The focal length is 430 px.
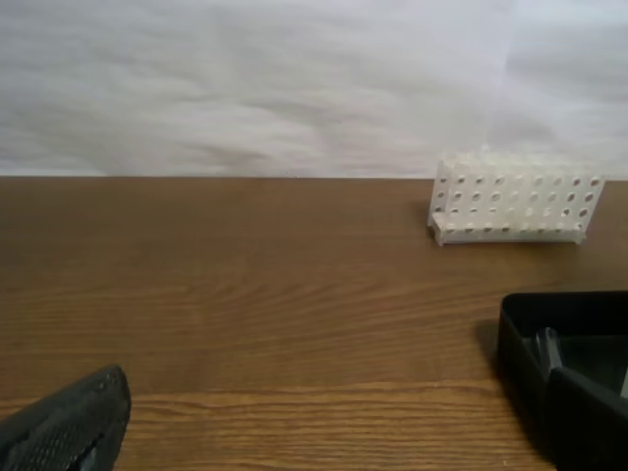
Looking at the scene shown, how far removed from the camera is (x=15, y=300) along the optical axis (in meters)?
0.39

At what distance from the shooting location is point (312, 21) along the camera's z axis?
526 millimetres

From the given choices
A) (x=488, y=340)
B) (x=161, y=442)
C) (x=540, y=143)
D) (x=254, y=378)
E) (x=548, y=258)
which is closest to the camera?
(x=161, y=442)

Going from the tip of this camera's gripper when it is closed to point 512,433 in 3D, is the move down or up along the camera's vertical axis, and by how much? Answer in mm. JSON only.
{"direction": "down", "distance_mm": 96}

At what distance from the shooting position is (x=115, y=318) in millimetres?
368

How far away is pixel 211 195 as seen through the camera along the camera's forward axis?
57.7 cm

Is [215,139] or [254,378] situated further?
[215,139]

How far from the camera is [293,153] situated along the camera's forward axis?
61.8 centimetres

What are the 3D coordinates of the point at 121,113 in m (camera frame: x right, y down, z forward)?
(-0.259, -0.165, 0.580)

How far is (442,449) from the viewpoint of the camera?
26.5 cm

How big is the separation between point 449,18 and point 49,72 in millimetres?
514

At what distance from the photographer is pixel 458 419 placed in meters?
0.28

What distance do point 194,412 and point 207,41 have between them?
0.44 metres

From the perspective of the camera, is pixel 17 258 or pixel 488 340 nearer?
pixel 488 340

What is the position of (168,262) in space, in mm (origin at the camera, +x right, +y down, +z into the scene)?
(-149, 28, 443)

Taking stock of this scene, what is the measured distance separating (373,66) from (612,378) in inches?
17.28

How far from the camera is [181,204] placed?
55.3 cm

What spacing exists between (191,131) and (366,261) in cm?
31.9

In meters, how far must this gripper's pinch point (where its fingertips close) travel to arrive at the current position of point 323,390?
0.22

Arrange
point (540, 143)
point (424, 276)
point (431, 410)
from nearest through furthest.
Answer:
point (431, 410), point (424, 276), point (540, 143)

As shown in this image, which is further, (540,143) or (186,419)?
(540,143)

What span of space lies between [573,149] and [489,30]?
0.767 ft

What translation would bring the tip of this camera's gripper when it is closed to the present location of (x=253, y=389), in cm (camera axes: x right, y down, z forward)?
(-4.8, 7.4, 20.9)

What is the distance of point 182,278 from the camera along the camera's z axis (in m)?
0.42

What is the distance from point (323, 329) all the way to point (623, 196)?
53.3 cm

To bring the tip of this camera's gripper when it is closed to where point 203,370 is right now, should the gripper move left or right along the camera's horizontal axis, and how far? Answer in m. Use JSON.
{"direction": "left", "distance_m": 0.087}

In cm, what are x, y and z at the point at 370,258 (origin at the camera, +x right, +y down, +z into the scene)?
(6.2, 2.5, 45.4)
